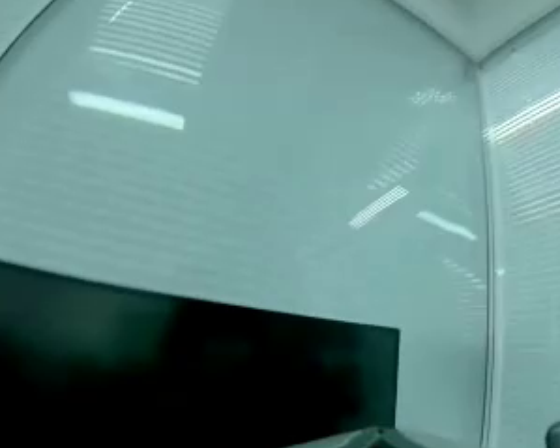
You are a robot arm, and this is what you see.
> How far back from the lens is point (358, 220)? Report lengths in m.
The camera is separated from point (358, 220) by 0.576 m.
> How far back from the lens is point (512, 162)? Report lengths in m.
The camera is separated from point (512, 162) by 0.698 m.
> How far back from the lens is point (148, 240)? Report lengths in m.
The camera is separated from point (148, 240) by 0.461 m.
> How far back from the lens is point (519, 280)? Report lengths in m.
The camera is separated from point (519, 280) by 0.553 m.
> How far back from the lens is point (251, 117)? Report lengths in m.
The camera is separated from point (251, 117) by 0.589 m.
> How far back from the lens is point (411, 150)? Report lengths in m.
The camera is separated from point (411, 150) by 0.694 m.
